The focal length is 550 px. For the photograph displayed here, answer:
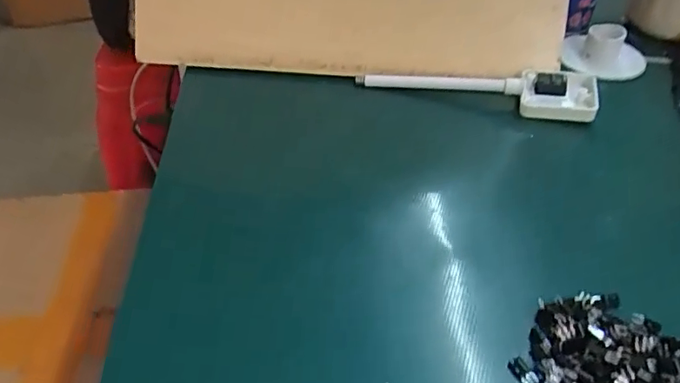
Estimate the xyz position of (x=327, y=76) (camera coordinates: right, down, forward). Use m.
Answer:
(-0.009, -0.083, 0.398)

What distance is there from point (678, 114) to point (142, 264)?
1.433ft

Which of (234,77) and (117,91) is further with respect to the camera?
(117,91)

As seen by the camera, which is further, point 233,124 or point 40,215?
point 40,215

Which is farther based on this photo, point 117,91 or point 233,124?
point 117,91

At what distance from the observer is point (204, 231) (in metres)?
0.483

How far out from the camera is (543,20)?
1.467 feet

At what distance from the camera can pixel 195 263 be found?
486mm

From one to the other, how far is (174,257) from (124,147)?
760 millimetres

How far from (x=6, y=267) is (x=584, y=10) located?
0.688 m

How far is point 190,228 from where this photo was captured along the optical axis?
48.2 cm

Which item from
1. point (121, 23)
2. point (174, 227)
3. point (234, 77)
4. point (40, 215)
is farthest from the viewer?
point (121, 23)

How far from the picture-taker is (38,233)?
71.1cm

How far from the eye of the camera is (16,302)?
632 mm

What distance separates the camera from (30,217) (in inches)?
28.52

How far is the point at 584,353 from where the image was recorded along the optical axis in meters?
0.220

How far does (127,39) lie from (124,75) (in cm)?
6.5

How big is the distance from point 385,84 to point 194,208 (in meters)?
0.200

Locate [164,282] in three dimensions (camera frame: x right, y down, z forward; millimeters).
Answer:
(-154, 80, 488)

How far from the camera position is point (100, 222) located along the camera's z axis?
71.0 cm

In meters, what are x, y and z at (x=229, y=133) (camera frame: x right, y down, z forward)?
(-0.088, -0.046, 0.439)

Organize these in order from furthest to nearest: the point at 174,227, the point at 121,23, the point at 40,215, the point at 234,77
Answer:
the point at 121,23 → the point at 40,215 → the point at 174,227 → the point at 234,77

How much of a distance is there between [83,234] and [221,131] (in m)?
0.359
